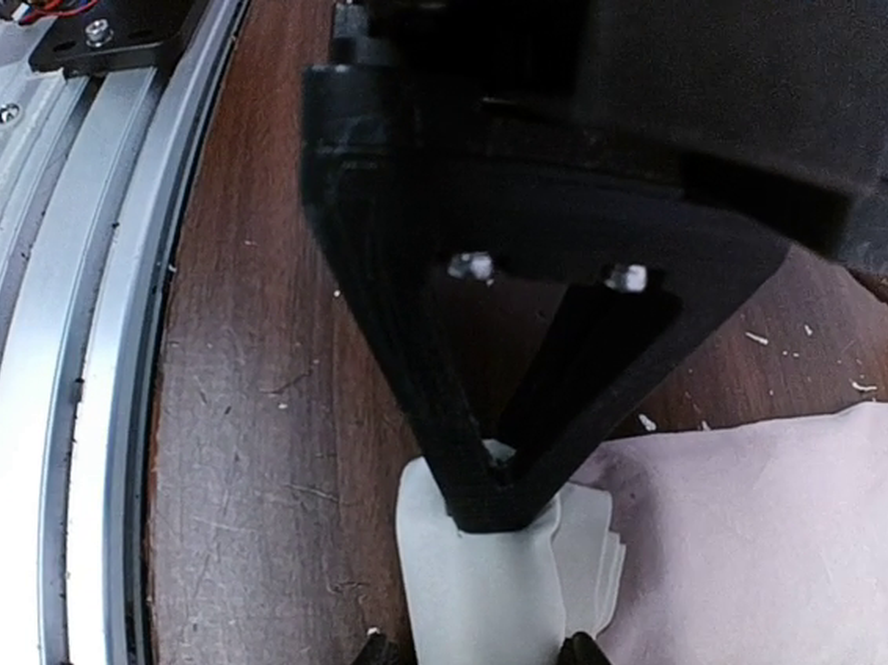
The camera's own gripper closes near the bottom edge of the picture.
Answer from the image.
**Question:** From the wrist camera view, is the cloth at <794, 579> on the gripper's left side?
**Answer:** No.

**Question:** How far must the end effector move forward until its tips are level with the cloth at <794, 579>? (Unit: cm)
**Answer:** 2.6

